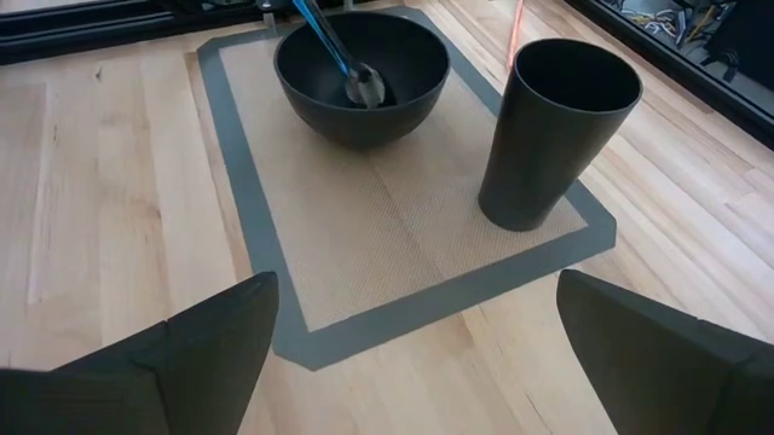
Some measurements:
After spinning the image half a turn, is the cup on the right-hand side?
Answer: No
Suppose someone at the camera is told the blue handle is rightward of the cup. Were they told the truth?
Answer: No
